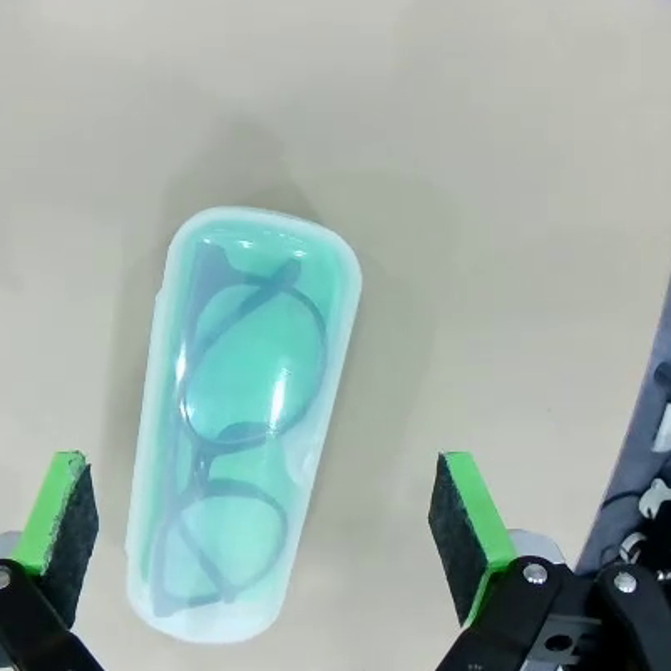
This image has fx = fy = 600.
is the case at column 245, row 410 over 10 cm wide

No

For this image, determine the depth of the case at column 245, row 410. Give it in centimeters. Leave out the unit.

19.5

